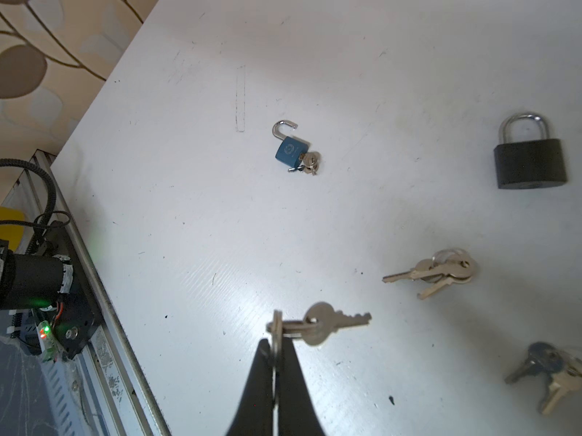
Camera distance of point (483, 387)? -> ~161 mm
Camera distance of point (50, 318)? -> ~305 mm
Camera distance of point (565, 247)? -> ~162 mm
Camera distance of point (443, 82)? -> ~210 mm
Camera distance of point (106, 180)? -> ~358 mm
Camera distance of point (565, 151)? -> ~173 mm
i need the depth for point (434, 95) -> ~210 mm
What's the spatial distance between point (50, 318) and point (565, 247)? -> ~518 mm
